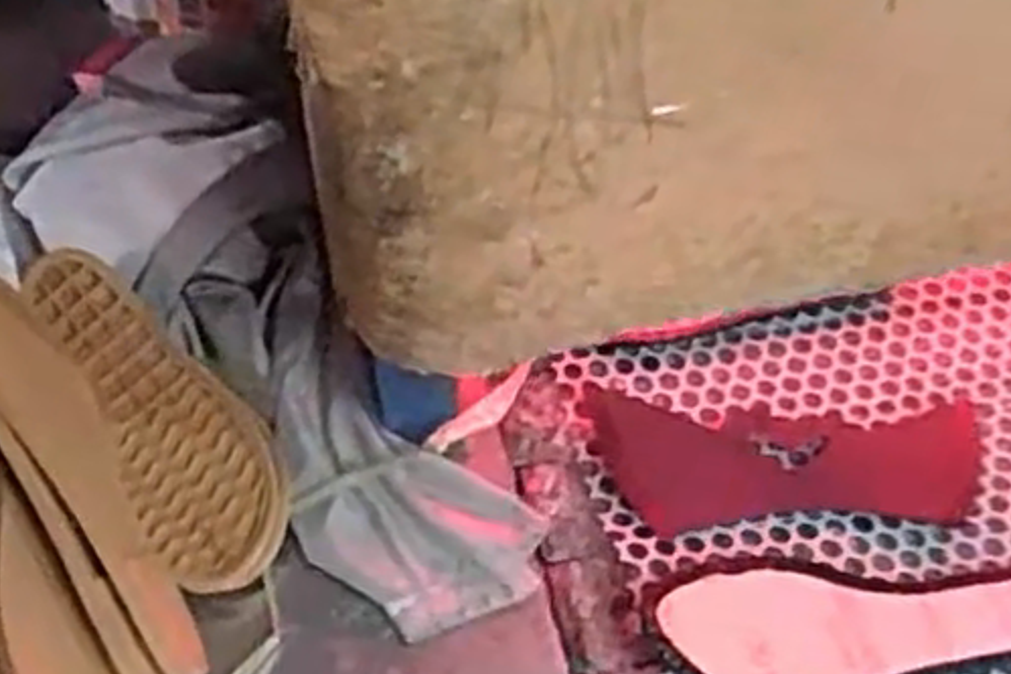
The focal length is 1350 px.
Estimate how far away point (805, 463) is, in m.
0.742
